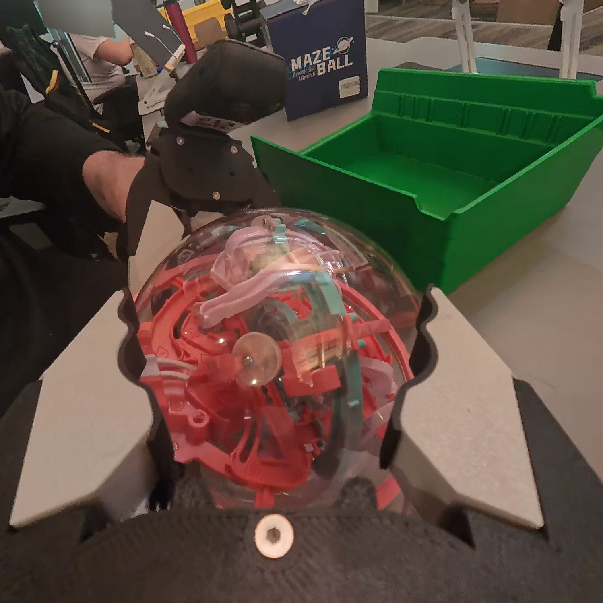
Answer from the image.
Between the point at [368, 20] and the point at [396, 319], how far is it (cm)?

It's about 571.7 cm.

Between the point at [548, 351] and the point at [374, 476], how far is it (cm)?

It's about 19.3 cm.

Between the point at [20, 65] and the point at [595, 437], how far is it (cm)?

It's about 138.9 cm.

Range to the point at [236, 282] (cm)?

14.2 cm.

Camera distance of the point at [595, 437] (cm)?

Approximately 20.9 cm.

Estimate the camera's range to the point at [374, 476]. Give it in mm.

Approximately 138 mm.

